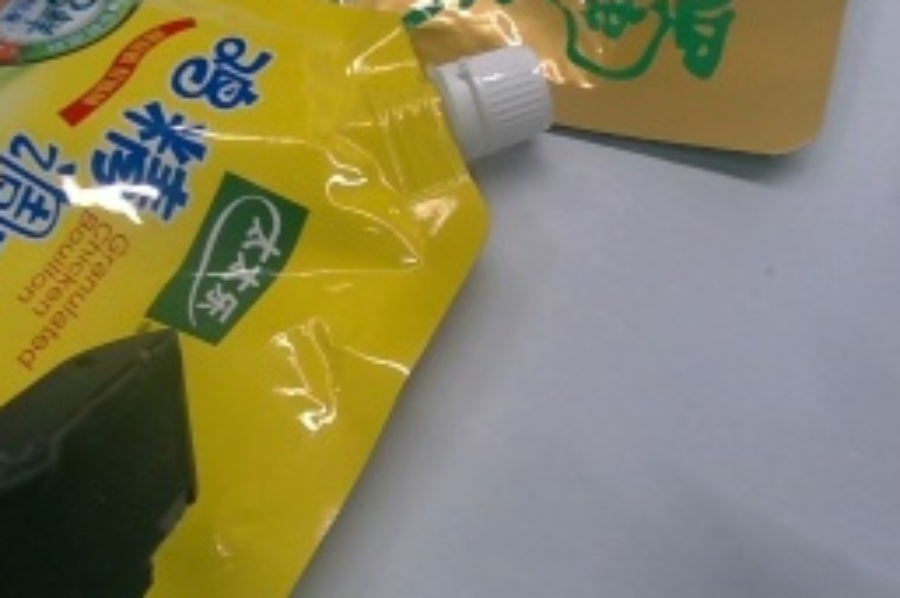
Width across the white cap at <492, 85>, please. Roughly is fine. Write numbers in words.
Two centimetres.

depth of the white cap at <492, 85>
Roughly is fine. Write numbers in words.
Sixteen centimetres.

Between the white cap at <492, 85> and the packet at <99, 145>, what's the distance? Roughly is fine. Write numbers in words.
Eight centimetres.

What's the distance to the packet at <99, 145> from the camera position? Roughly is fine. Write numbers in words.
Fifteen centimetres.

